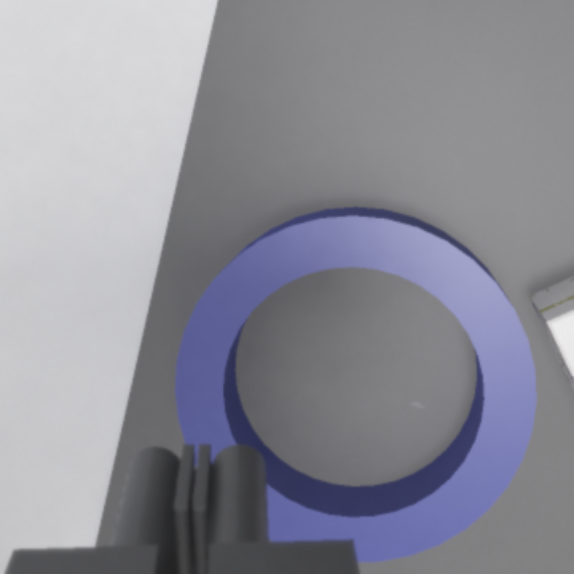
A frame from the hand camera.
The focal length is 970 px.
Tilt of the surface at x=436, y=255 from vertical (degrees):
90 deg
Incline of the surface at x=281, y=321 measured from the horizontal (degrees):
0 deg
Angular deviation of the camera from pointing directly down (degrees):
12 deg
